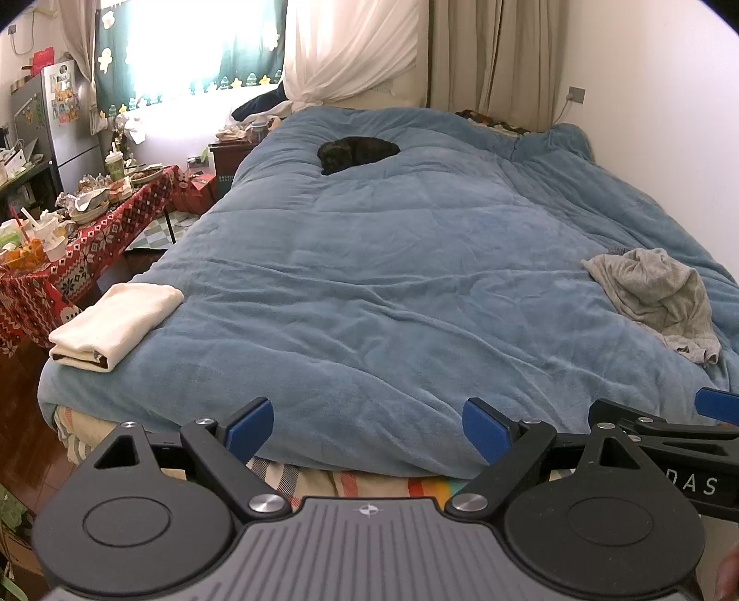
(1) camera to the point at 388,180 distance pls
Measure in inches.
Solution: 40.3
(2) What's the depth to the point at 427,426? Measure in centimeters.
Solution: 38.0
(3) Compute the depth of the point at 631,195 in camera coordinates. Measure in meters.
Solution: 0.948
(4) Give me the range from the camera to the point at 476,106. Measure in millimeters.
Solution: 1674
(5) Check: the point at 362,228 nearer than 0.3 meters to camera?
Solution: no
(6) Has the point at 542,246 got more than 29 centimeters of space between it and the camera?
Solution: yes
